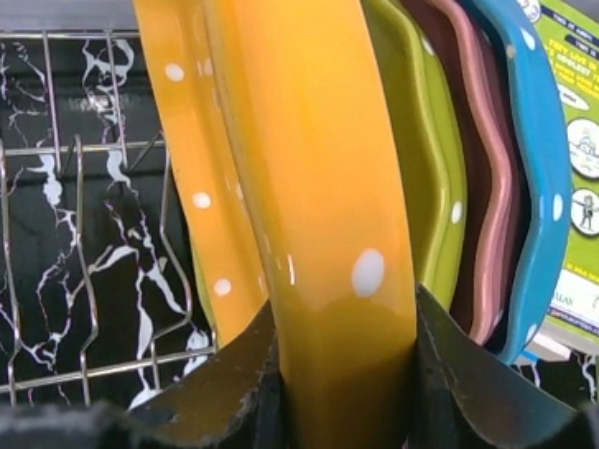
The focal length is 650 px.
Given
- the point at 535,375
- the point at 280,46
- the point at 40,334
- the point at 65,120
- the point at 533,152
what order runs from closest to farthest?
1. the point at 280,46
2. the point at 533,152
3. the point at 40,334
4. the point at 65,120
5. the point at 535,375

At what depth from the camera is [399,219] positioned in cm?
10.0

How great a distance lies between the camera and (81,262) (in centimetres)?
33.8

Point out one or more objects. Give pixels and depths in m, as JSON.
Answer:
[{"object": "orange plate", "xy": [275, 142], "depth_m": 0.092}, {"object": "green printed carton", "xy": [591, 189], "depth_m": 0.356}, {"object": "lime green plate", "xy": [427, 142], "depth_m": 0.184}, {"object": "pink plate", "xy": [484, 125], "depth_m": 0.186}, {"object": "blue plate", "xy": [548, 142], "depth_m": 0.185}]

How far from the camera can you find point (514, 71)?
0.599 ft

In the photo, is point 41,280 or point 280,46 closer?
point 280,46

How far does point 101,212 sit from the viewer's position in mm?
347

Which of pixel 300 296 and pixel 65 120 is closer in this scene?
pixel 300 296

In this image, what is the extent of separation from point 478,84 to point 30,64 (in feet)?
0.852

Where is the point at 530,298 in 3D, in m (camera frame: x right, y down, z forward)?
(0.072, 0.023, 0.195)

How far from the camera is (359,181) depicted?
0.095m

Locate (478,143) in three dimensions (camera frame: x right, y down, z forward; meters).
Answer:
(0.054, -0.024, 0.189)

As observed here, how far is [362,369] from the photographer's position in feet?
0.337

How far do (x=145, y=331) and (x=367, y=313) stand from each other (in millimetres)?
258

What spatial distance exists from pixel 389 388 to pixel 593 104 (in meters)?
0.326

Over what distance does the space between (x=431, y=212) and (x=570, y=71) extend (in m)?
0.240

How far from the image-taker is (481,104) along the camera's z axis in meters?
0.187

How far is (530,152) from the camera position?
0.593 feet
